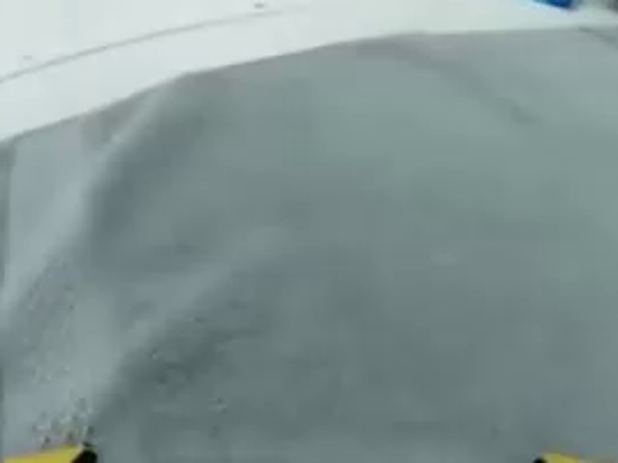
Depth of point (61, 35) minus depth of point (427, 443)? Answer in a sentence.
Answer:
Along the depth axis, point (61, 35) lies beyond point (427, 443) by 25.8 cm.
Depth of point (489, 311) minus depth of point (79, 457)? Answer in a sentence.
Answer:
Along the depth axis, point (489, 311) lies beyond point (79, 457) by 5.7 cm.
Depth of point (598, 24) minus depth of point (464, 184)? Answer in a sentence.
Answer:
Along the depth axis, point (598, 24) lies beyond point (464, 184) by 24.1 cm.
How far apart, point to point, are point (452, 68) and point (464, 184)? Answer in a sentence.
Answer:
From point (452, 68) to point (464, 184) it is 13.0 cm.
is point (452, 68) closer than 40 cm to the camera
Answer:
Yep
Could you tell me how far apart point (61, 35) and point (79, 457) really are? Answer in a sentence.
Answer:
Taking depth into account, point (61, 35) and point (79, 457) are 40.2 cm apart.
